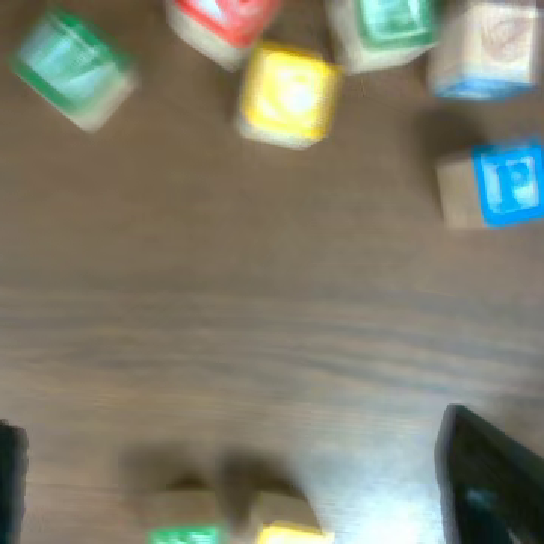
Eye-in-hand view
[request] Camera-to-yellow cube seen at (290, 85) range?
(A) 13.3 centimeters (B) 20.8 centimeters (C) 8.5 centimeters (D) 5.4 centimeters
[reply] (B) 20.8 centimeters
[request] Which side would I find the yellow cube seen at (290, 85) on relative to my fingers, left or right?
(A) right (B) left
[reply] (A) right
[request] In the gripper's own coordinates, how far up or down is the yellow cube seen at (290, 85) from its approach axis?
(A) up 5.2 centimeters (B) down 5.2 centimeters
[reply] (A) up 5.2 centimeters
